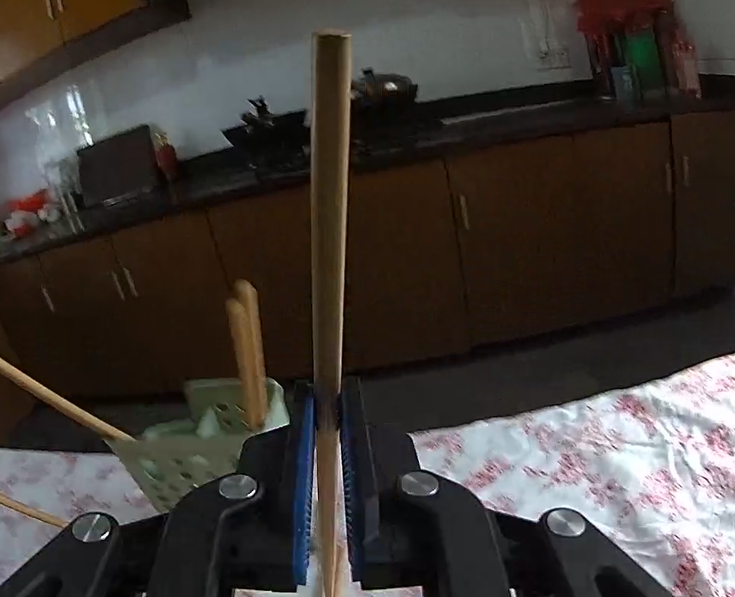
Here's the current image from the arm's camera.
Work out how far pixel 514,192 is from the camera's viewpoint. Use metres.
1.353 m

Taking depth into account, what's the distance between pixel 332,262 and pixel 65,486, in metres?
0.534 m

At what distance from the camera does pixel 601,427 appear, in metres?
0.400 m

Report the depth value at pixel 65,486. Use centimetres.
43.8 cm

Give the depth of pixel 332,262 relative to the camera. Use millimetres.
96 mm

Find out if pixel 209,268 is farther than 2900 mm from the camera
nope

